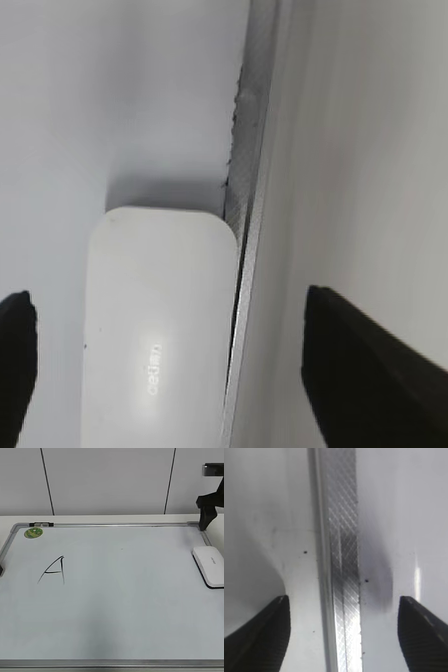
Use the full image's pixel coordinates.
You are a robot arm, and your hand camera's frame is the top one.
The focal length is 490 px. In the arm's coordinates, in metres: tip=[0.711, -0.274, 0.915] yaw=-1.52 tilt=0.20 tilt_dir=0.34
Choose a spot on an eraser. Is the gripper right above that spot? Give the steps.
Eraser: pixel (158, 348)
Spot straight below the gripper: (176, 220)
Gap right in the image ≈ -0.009 m
Gap up in the image ≈ -0.066 m
Image right, in the arm's axes = (cos(yaw), sin(yaw)) = (cos(-1.52), sin(-1.52)) = (0.051, -0.999)
Image up, in the arm's axes = (-sin(yaw), cos(yaw)) = (0.999, 0.051)
Move = gap right × image right + gap up × image up = -0.009 × (0.051, -0.999) + (-0.066) × (0.999, 0.051) = (-0.066, 0.006) m
New position = tip + move = (0.711, -0.274) + (-0.066, 0.006) = (0.645, -0.268) m
Length of the move = √((-0.066)² + 0.006²) = 0.066 m
Lined up (within 0.02 m)? 0.066 ≥ 0.02, so no
